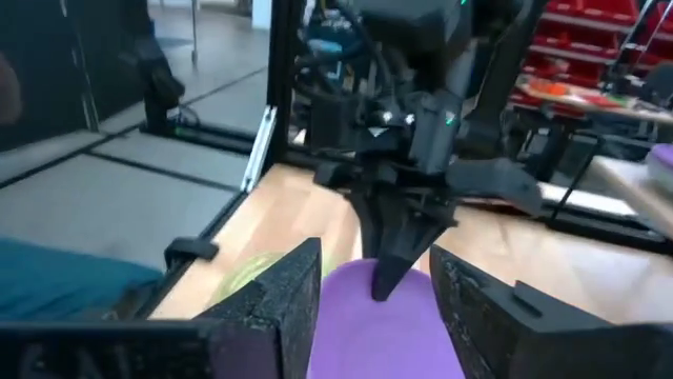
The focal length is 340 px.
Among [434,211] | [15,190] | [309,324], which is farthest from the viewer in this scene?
[15,190]

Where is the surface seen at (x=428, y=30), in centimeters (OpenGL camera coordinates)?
(5.5, 9.8, -20.4)

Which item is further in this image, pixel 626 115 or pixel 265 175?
pixel 626 115

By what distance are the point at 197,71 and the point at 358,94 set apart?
384.2cm

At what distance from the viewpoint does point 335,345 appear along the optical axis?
0.674 feet

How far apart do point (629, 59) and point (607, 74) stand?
0.639 m

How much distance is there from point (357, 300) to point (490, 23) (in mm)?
229

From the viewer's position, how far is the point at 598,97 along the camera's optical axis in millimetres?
2656

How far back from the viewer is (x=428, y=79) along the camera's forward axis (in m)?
0.237

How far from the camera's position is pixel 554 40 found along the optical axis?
3.377 m

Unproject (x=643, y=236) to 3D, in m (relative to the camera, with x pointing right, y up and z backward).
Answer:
(0.519, -0.074, -0.572)

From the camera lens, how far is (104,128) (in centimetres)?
241.5

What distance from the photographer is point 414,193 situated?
221 millimetres

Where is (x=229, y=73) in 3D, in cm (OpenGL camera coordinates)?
(-115.5, 128.8, -366.4)

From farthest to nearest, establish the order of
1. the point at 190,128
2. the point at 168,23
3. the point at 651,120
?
the point at 168,23, the point at 651,120, the point at 190,128

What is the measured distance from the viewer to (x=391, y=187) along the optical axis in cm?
22.5

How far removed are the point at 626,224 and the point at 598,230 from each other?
72mm

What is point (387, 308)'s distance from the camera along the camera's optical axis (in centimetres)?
23.1

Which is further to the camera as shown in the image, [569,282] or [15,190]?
[15,190]

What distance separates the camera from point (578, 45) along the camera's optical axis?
3365 millimetres

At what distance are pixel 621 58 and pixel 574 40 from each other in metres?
0.482

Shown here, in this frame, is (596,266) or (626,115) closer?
(596,266)

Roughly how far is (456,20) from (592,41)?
14.058ft
